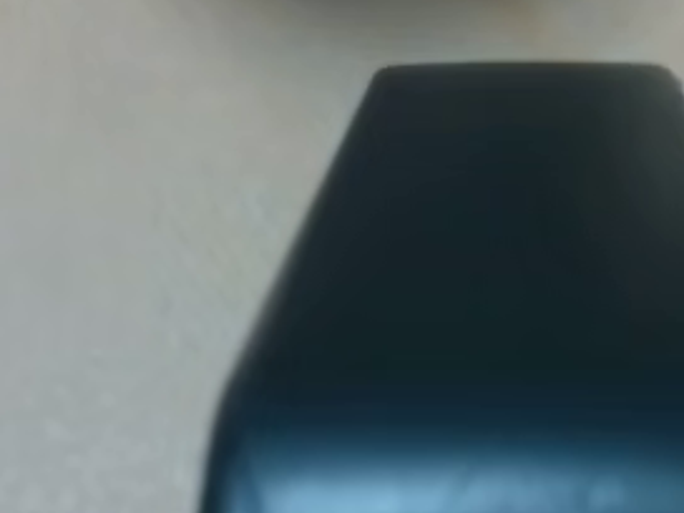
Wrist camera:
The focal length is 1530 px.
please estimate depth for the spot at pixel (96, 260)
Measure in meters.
Around 0.267 m.
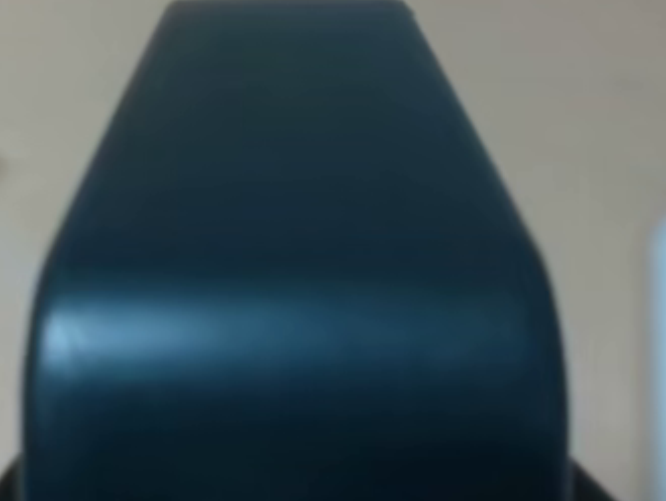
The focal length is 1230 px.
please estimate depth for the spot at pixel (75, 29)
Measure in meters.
Around 0.428 m.
